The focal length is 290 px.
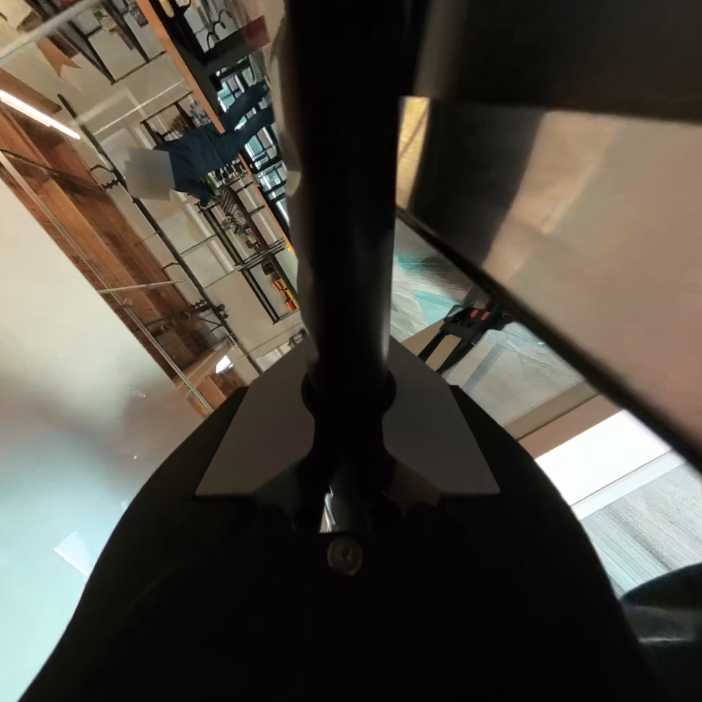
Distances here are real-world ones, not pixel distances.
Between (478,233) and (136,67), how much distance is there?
6902mm

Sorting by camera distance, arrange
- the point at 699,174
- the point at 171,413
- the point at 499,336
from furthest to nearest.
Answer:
the point at 499,336 → the point at 171,413 → the point at 699,174

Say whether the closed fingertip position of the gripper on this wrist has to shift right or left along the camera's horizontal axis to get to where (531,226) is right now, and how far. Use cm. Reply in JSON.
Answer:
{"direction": "right", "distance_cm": 3.3}

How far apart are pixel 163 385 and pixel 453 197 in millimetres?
574

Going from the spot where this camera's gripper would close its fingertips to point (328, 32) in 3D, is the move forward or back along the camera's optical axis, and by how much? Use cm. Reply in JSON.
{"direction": "back", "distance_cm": 10.7}

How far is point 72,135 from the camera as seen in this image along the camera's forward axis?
4429 millimetres

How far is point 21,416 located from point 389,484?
27.17 inches

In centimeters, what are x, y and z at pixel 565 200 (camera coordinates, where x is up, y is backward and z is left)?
(2.4, -4.8, -3.5)

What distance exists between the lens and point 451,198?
66 mm

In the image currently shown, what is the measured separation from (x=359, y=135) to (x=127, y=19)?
22.634 feet

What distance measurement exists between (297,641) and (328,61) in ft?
0.29

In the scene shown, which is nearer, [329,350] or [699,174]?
[699,174]

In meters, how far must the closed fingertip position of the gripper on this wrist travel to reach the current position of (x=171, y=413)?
0.51

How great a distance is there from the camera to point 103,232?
4360mm

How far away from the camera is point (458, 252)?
165mm

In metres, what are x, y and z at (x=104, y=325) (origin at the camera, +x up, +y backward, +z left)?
(0.040, -0.469, 0.393)

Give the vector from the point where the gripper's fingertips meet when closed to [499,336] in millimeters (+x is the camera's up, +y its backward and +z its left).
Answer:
(26, -648, -406)

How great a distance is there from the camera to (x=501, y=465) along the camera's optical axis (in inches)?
2.73

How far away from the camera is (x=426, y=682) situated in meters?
0.04

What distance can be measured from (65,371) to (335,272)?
2.023ft

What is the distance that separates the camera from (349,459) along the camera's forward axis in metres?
0.09

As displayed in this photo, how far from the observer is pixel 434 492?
0.210ft

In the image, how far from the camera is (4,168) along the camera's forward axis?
3.07 m

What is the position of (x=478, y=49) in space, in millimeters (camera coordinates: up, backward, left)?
(111, -108, -47)

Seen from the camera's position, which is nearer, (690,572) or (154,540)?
(154,540)

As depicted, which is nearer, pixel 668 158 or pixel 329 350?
pixel 668 158

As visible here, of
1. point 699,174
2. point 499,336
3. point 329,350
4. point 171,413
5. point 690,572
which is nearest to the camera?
point 699,174
